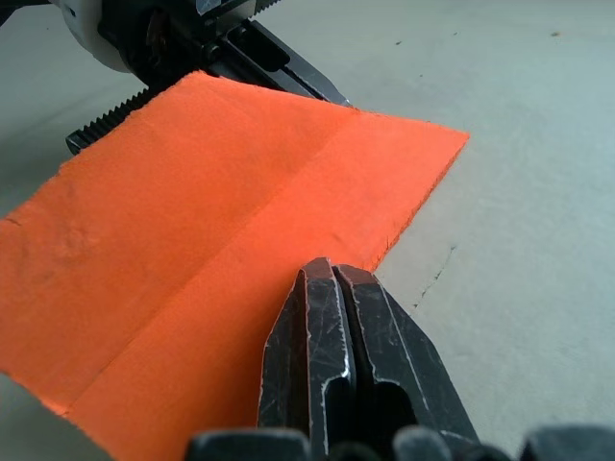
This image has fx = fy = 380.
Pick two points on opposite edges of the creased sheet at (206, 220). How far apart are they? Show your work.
Physical size ≈ 11.3 cm
Opposite edges: (55, 411), (304, 98)
Apparent size = √((304 − 55)² + (411 − 98)²) = 400 px
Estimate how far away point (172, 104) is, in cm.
12.7
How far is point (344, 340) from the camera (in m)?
0.064
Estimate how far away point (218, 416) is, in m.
0.083
